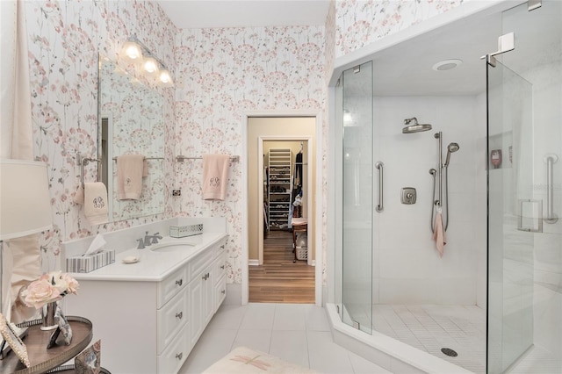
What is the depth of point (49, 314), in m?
1.18
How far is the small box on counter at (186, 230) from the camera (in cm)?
274.4
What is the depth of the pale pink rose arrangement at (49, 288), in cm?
108.2
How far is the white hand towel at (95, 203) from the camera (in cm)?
177.1
